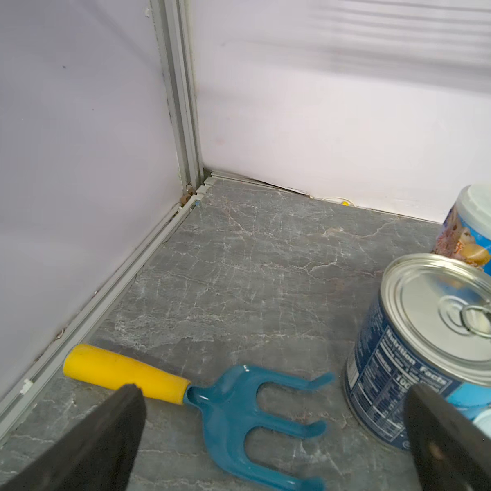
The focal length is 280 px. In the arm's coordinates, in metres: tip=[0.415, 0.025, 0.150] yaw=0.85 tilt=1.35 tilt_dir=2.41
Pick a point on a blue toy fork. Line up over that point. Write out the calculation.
Blue toy fork: at (256, 408)
Going straight down, the gripper lands: below the picture
Gap right in the picture ≈ -0.003 m
Gap up in the picture ≈ 0.049 m
Picture right, in the arm's axes = (cos(yaw), sin(yaw)) = (cos(0.85), sin(0.85)) = (0.660, 0.751)
Picture up, in the arm's axes = (-sin(yaw), cos(yaw)) = (-0.751, 0.660)
Move = gap right × picture right + gap up × picture up = -0.003 × (0.660, 0.751) + 0.049 × (-0.751, 0.660) = (-0.039, 0.030) m
Goal = tip + move = (0.415, 0.025) + (-0.039, 0.030) = (0.376, 0.055) m
Distance to move = √((-0.039)² + 0.030²) = 0.049 m
Lined up before moving (within 0.02 m)? 0.049 ≥ 0.02, so no
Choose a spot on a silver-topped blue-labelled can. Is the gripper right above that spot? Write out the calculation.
Silver-topped blue-labelled can: at (443, 336)
Going straight down, the gripper lands: below the picture
Gap right in the picture ≈ 0.099 m
Gap up in the picture ≈ 0.046 m
Picture right, in the arm's axes = (cos(yaw), sin(yaw)) = (cos(0.85), sin(0.85)) = (0.660, 0.751)
Picture up, in the arm's axes = (-sin(yaw), cos(yaw)) = (-0.751, 0.660)
Move = gap right × picture right + gap up × picture up = 0.099 × (0.660, 0.751) + 0.046 × (-0.751, 0.660) = (0.031, 0.105) m
Goal = tip + move = (0.415, 0.025) + (0.031, 0.105) = (0.446, 0.130) m
Distance to move = √(0.031² + 0.105²) = 0.109 m
Lined up (within 0.02 m)? 0.109 ≥ 0.02, so no
